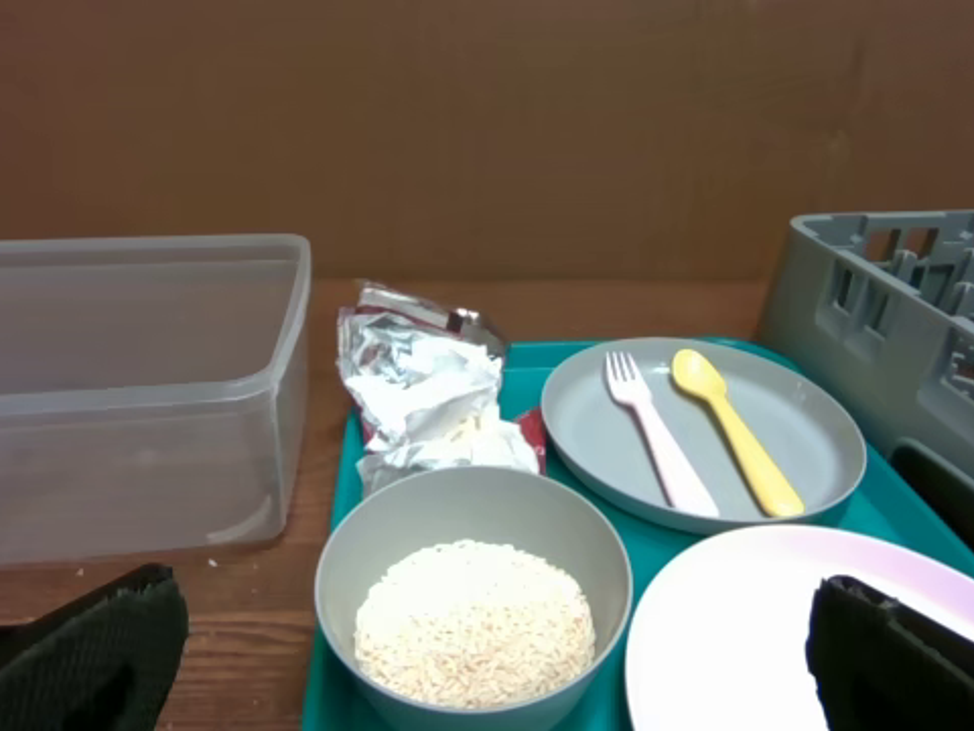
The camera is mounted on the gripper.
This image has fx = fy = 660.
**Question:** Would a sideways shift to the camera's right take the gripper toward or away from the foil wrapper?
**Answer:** away from

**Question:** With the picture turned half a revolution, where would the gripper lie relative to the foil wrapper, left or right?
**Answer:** left

